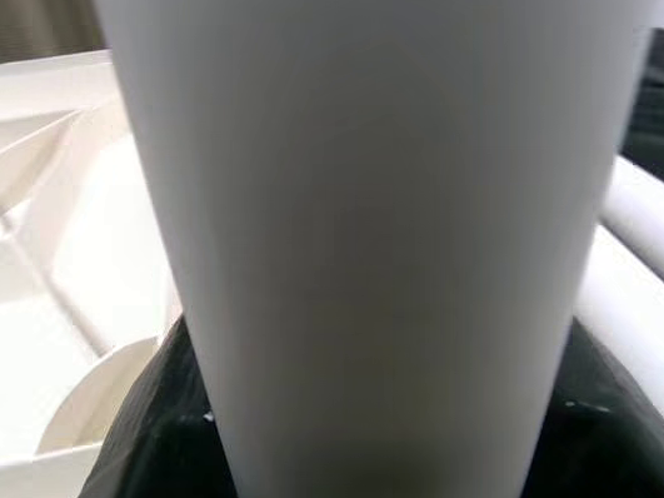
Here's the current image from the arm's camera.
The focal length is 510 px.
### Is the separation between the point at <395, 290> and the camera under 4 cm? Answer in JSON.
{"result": false}

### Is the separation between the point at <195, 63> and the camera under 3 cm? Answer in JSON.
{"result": false}

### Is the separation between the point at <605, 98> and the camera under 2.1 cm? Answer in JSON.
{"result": false}

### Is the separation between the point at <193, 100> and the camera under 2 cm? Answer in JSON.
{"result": false}

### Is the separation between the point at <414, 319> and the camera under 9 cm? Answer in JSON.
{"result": true}

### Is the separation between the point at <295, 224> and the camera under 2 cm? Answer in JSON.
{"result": false}

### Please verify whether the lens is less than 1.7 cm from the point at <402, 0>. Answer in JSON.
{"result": false}

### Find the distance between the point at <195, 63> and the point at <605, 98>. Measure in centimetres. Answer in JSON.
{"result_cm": 3.9}

